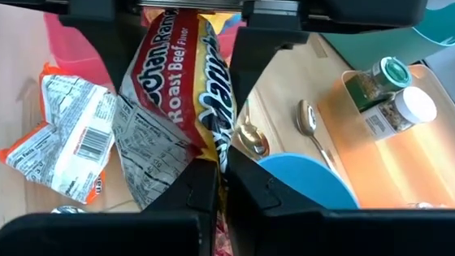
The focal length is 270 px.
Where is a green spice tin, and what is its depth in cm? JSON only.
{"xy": [374, 84], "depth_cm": 33.2}
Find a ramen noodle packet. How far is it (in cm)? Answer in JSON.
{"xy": [58, 155], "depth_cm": 24.1}
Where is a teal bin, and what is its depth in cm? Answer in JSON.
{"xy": [407, 43], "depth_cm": 37.1}
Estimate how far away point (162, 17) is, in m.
0.127
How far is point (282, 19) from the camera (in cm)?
11.3
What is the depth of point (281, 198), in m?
0.065
